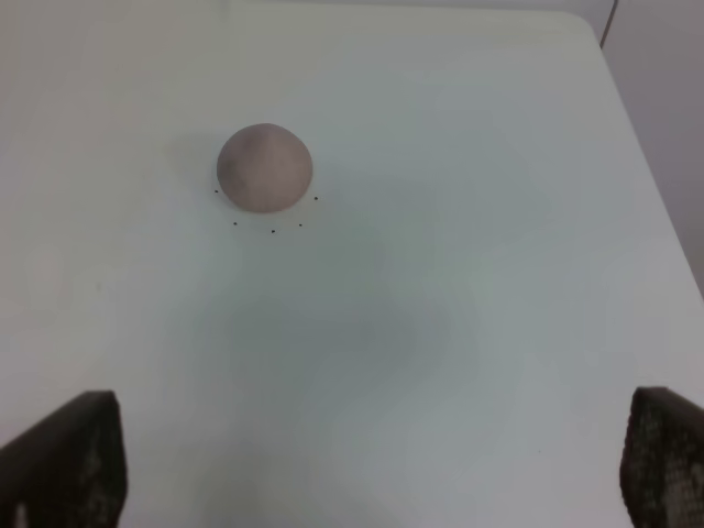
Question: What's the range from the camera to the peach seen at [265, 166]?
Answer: 46.1 cm.

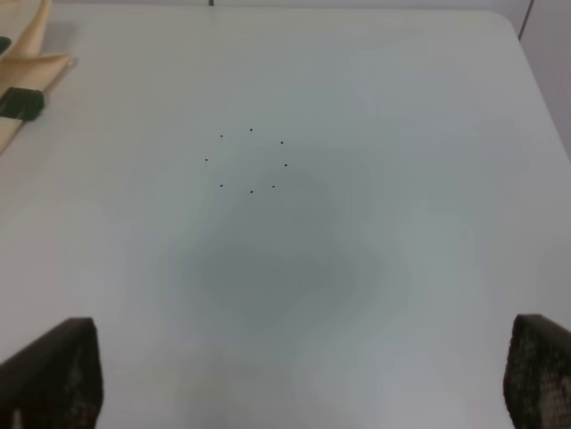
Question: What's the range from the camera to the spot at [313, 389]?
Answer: 37.4 cm.

